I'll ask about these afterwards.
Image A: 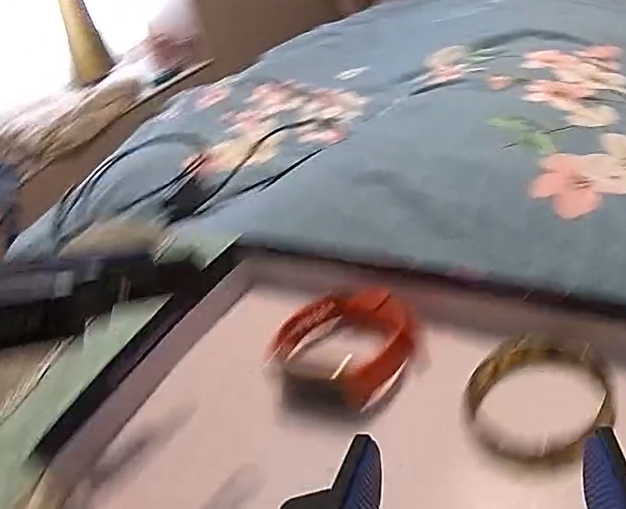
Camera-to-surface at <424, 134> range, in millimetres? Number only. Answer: 577
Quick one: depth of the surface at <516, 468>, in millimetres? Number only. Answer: 198
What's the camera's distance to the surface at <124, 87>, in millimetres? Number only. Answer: 2297
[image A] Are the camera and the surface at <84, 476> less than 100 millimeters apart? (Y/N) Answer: N
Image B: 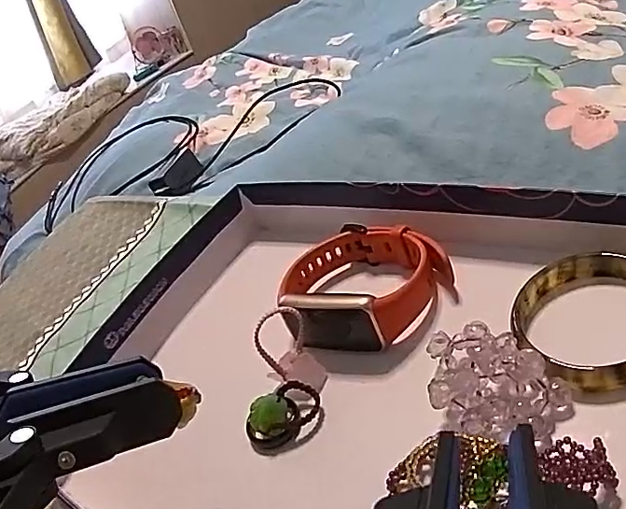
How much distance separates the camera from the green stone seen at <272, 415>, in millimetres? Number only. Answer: 207
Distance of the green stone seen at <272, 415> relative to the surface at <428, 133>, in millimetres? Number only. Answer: 338
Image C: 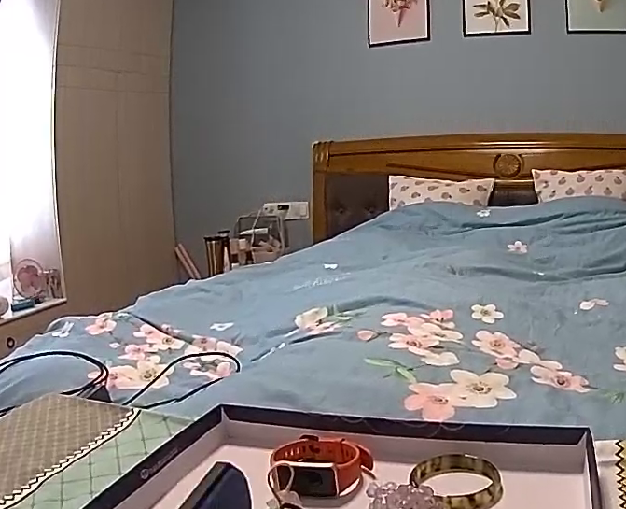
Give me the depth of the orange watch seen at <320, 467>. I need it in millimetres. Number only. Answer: 363
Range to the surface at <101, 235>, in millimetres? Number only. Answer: 2754
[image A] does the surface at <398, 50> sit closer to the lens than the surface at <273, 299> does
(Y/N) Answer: N
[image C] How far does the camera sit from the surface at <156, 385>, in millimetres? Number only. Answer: 917
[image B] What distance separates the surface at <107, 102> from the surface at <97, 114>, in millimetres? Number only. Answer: 79
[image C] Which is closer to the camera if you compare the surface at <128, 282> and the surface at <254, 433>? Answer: surface at <254, 433>
